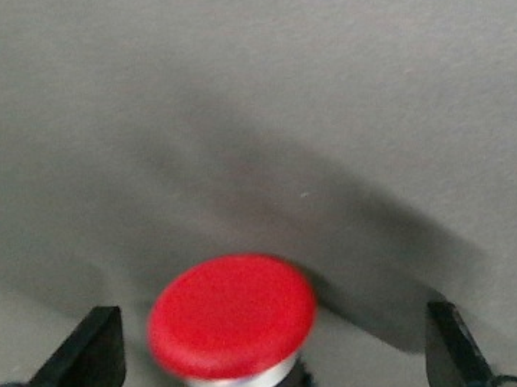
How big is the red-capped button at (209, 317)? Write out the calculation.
Actual span ~ 3.8 cm
Edge pixels: (150, 317), (313, 317)
Span in pixels = 313 - 150 = 163 px
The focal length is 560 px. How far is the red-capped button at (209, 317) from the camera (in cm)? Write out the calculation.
Distance = focal length * actual span / span in pixels = 560 * 3.8 / 163 = 13.1 cm
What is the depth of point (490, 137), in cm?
12.6
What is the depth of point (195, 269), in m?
0.14
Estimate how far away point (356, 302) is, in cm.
14.5
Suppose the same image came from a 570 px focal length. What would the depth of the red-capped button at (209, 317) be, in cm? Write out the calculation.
Distance = focal length * actual span / span in pixels = 570 * 3.8 / 163 = 13.3 cm
